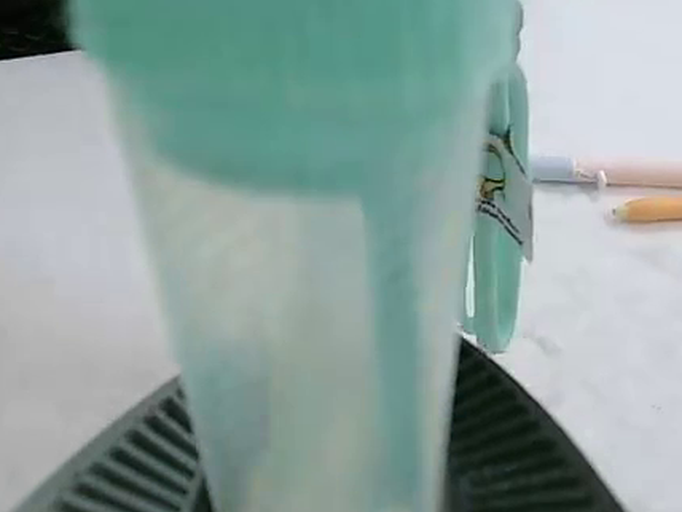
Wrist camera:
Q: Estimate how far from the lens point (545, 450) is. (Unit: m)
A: It's about 0.116 m away.
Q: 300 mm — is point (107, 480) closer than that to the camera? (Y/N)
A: Y
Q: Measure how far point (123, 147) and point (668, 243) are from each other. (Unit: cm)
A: My estimate is 25.0 cm.
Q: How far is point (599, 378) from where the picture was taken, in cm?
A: Approximately 25.9 cm.
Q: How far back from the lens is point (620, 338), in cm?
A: 26.8 cm from the camera.
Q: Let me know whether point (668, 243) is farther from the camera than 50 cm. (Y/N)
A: N
